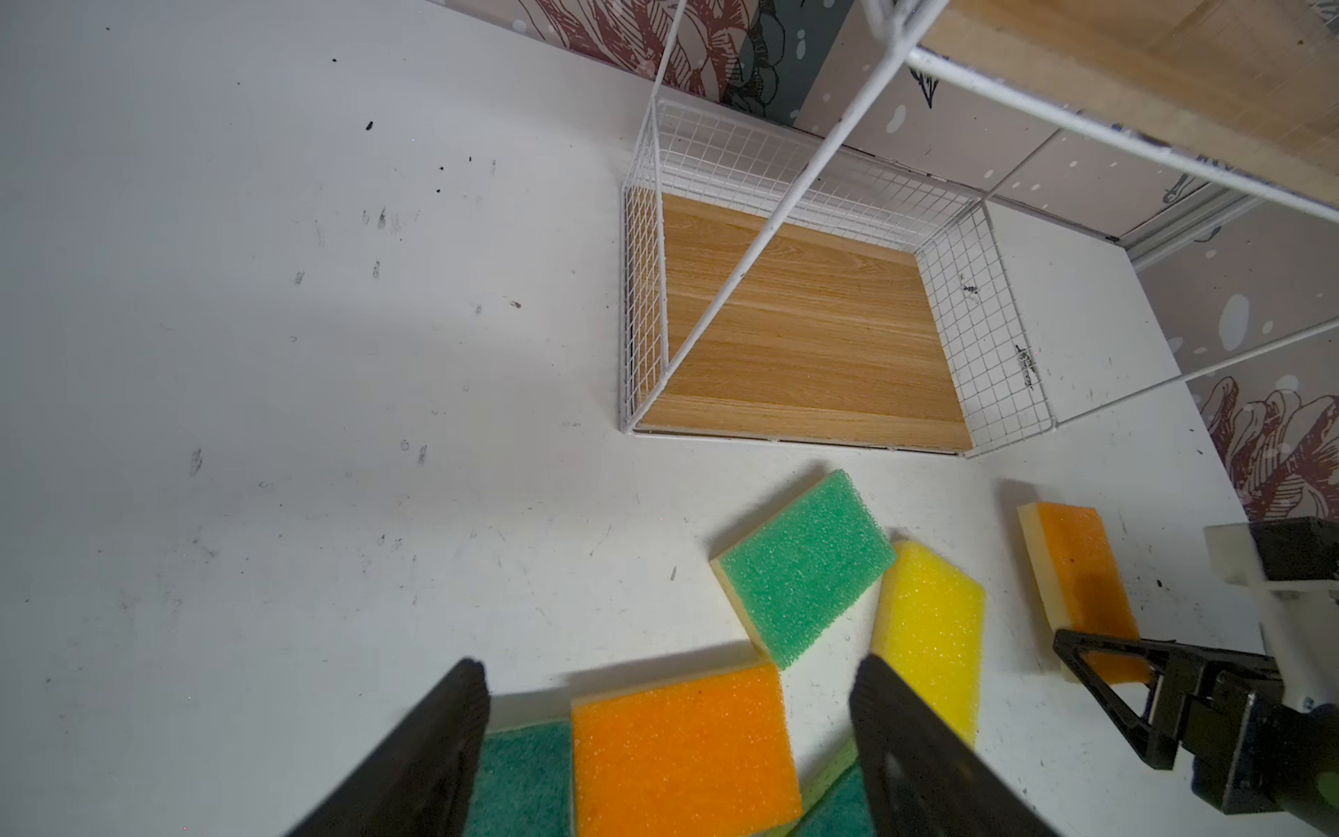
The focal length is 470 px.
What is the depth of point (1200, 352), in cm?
62.0
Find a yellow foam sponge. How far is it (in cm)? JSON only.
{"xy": [932, 602], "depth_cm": 31.8}
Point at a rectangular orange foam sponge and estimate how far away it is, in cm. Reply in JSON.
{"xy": [681, 751], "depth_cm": 24.0}
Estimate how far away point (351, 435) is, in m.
0.257
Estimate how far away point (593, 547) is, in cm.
27.8
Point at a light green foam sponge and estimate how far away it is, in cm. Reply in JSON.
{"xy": [802, 568], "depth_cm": 29.6}
